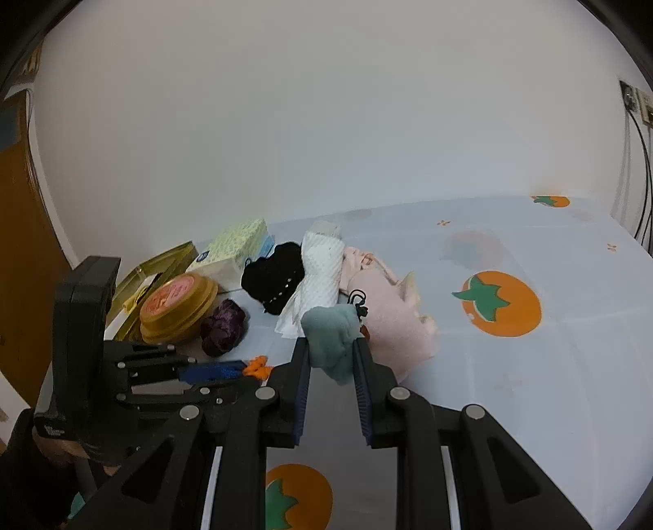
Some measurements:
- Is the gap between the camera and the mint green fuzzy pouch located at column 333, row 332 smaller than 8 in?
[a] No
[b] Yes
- [b] Yes
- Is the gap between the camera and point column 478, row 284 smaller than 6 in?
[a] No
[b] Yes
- [a] No
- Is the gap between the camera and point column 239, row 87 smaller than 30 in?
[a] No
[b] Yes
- [b] Yes
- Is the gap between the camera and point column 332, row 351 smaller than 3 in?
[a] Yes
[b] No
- [b] No
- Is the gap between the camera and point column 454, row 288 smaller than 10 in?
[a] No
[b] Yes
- [b] Yes
